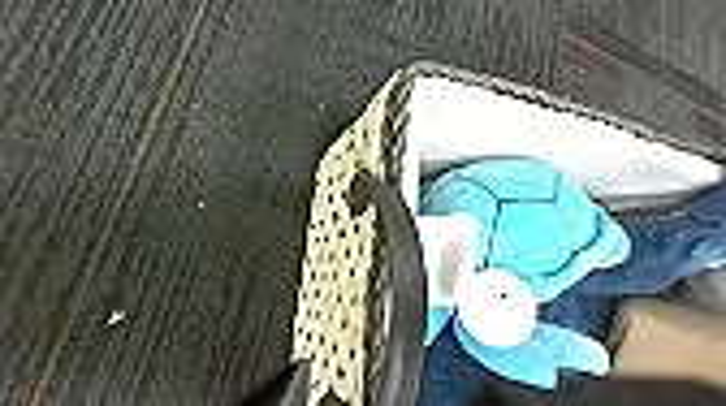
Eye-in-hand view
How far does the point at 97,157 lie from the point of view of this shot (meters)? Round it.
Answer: 0.31m.
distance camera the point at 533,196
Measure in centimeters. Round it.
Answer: 27cm.
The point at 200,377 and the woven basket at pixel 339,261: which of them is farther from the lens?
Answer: The point at 200,377.
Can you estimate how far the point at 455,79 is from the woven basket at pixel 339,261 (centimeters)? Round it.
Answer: 14cm.
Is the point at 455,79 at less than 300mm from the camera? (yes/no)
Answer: Yes.
